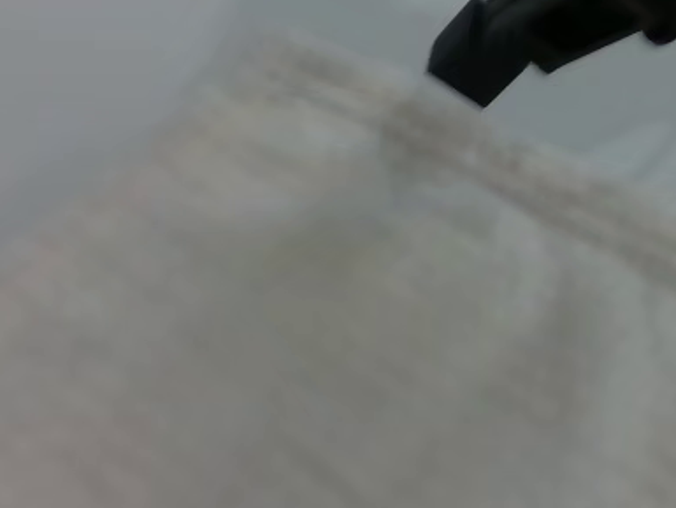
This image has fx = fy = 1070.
Please report the distance between the lens and the towel at (281, 424). In m, please.
0.263 m
Okay, the point at (158, 470) versus the point at (206, 213): which one's closer to the camera?
the point at (158, 470)
Estimate the camera's range to the point at (401, 57). In m, please.
0.366 m
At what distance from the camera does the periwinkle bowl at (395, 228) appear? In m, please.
I don't see a periwinkle bowl.
